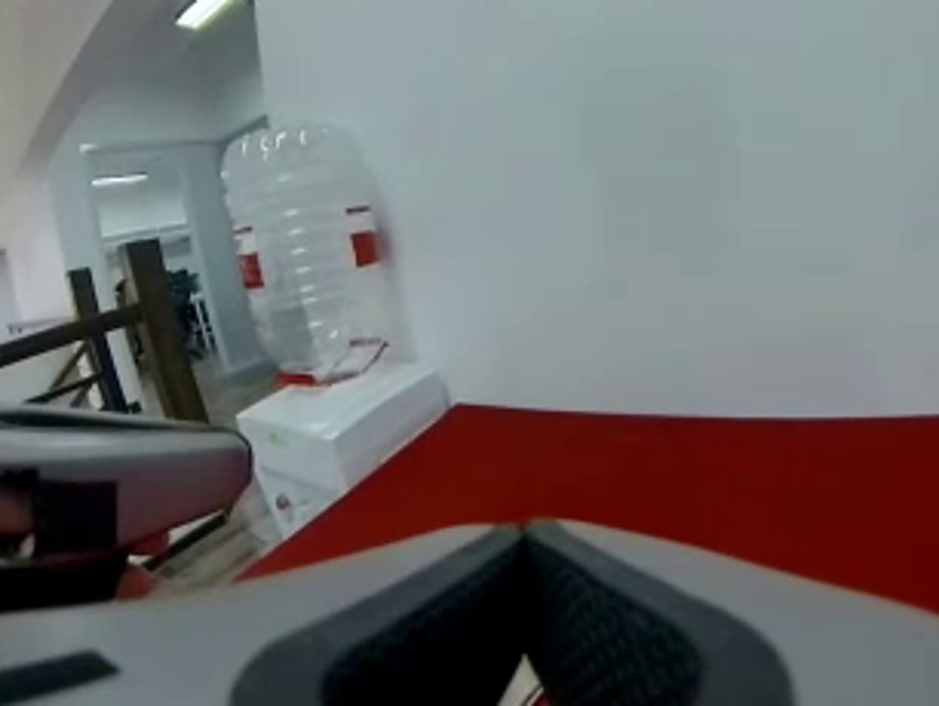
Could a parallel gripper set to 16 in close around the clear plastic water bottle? Yes.
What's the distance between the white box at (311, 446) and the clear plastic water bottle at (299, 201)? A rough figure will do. 16 in.
